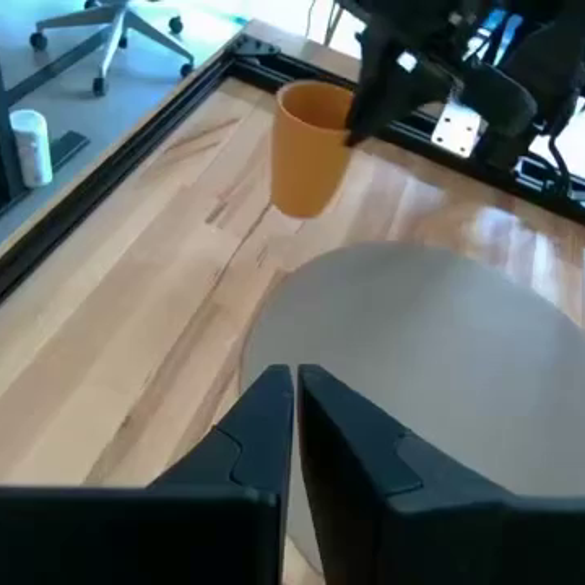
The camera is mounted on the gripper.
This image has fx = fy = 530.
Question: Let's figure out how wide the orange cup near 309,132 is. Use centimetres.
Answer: 6.7

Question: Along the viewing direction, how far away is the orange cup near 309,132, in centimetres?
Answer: 41.7

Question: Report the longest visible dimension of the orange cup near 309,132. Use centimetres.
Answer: 11.7

